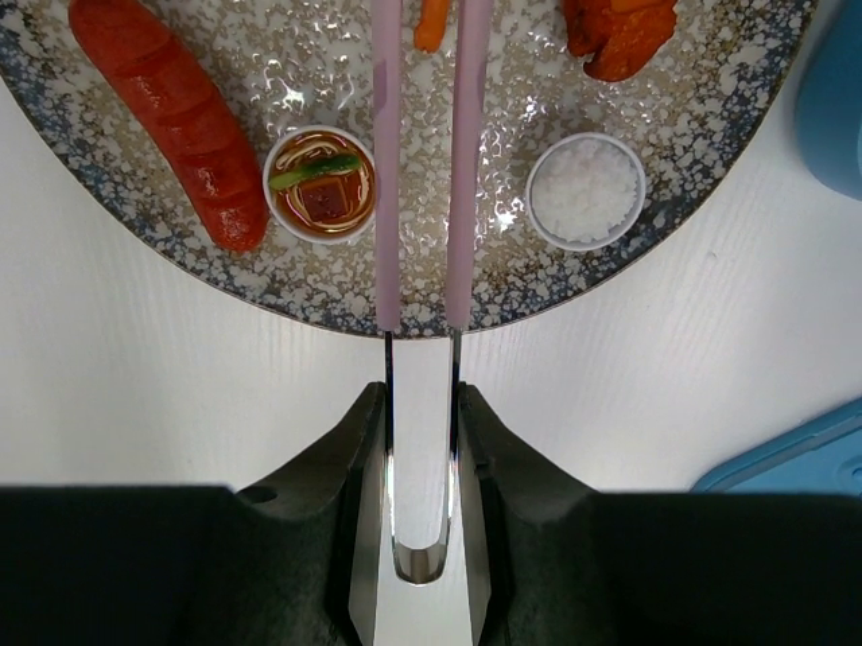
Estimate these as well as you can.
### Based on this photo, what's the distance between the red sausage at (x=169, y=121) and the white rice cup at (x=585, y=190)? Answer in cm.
14.2cm.

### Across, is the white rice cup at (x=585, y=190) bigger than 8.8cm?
No.

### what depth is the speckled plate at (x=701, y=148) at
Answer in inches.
7.7in.

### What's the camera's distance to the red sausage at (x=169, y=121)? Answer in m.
0.173m.

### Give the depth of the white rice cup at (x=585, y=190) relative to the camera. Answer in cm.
18.1cm.

